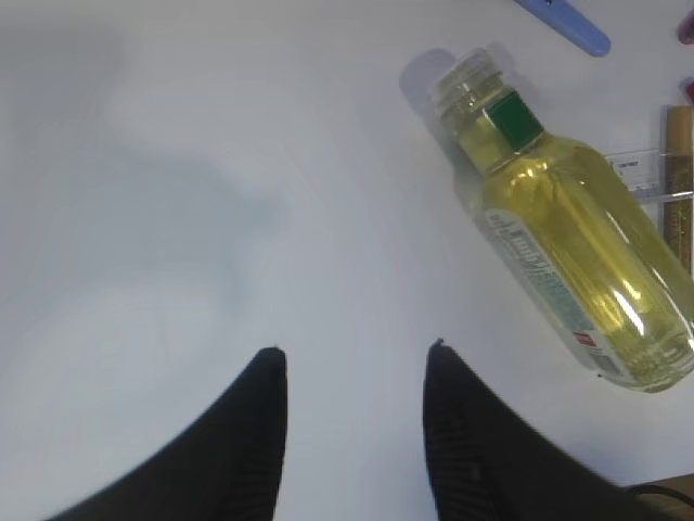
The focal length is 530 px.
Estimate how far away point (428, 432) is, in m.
0.113
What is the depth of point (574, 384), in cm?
33.0
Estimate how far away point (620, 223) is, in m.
0.275
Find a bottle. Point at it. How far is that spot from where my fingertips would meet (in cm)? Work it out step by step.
Where the fingertips would meet: at (357, 383), depth ≈ 12.0 cm
Bottle: at (564, 240), depth ≈ 27.4 cm
Forward = object depth - fingertip depth = 27.4 - 12.0 = 15.4 cm
Right of the fingertips ≈ 10.9 cm
Down from the fingertips ≈ -3.3 cm
Distance = √(forward² + right² + down²) = √(15.4² + 10.9² + (-3.3)²) = 19.2 cm
